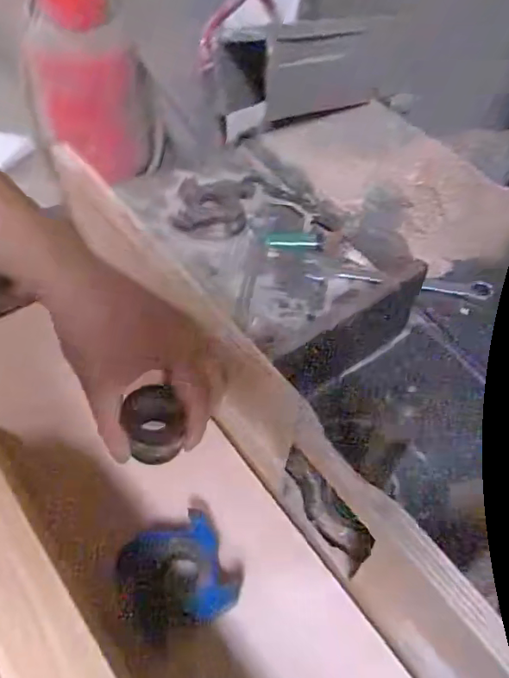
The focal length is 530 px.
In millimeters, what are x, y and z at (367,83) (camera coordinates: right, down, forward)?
(184, -415, 864)

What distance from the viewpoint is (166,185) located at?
2.370 feet

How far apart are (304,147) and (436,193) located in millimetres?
210

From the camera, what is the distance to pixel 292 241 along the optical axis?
2.223ft

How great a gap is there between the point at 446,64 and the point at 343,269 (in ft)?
1.463

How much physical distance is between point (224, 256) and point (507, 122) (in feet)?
2.001

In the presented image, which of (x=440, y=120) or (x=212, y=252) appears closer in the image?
(x=212, y=252)

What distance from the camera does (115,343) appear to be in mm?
371

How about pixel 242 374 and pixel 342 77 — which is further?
pixel 342 77

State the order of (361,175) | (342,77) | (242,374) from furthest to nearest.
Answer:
(342,77), (361,175), (242,374)

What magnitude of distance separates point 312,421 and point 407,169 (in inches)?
19.55

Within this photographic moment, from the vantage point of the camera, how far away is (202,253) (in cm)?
65.2

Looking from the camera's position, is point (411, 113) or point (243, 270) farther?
point (411, 113)

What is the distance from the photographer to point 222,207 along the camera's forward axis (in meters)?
0.699

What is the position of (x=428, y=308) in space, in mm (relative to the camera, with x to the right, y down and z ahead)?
(203, -36, 622)

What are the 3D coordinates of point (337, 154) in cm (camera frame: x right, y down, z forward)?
(12.4, -27.5, 79.5)

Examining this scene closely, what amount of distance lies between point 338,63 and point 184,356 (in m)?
0.658

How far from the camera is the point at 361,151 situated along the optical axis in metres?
0.788

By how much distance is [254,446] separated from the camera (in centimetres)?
43.6

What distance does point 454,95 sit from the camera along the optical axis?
0.889m

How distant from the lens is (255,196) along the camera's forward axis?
0.715 m

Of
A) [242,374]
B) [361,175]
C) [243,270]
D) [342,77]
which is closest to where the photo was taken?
[242,374]

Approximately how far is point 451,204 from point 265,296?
0.983 ft
